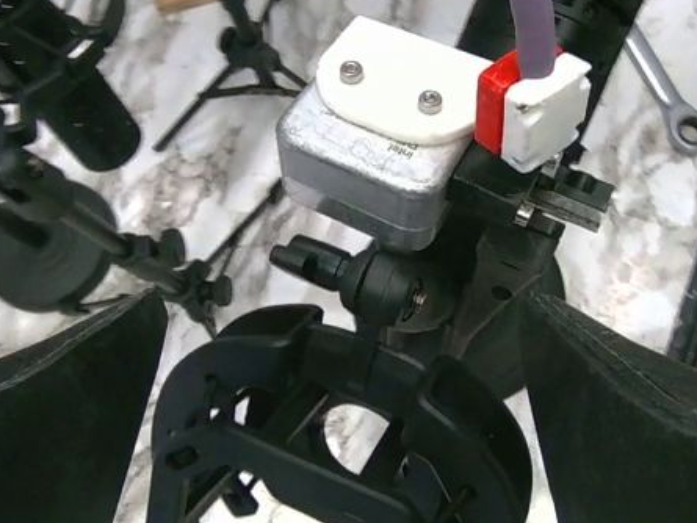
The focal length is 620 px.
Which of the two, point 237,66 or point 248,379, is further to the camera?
point 237,66

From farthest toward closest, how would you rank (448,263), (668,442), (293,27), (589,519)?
(293,27) → (448,263) → (589,519) → (668,442)

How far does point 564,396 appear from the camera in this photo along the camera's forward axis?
117mm

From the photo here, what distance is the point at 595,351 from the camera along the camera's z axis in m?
0.104

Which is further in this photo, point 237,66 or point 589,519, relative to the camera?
point 237,66

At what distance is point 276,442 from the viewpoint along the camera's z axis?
0.147m

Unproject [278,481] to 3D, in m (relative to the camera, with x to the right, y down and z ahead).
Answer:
(-0.016, 0.051, 0.146)

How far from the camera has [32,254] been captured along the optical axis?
0.484 metres

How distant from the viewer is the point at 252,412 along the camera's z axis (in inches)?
6.32

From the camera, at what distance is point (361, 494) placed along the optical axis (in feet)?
0.455

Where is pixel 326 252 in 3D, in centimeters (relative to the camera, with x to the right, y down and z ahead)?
(-0.5, -0.2, 15.2)

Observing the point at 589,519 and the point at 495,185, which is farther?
the point at 495,185

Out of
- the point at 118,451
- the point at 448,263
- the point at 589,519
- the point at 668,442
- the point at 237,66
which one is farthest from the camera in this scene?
the point at 237,66

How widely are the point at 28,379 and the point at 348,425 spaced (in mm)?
368

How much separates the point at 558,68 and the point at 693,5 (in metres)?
0.516

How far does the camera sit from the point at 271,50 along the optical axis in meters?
0.462

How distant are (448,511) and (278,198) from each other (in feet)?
1.231

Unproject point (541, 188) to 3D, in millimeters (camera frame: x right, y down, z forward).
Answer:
(58, -22, 182)

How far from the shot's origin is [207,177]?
1.670 ft

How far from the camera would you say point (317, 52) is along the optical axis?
20.99 inches

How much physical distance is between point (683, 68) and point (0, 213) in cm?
54.6

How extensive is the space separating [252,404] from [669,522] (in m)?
0.107

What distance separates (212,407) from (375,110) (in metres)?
0.085
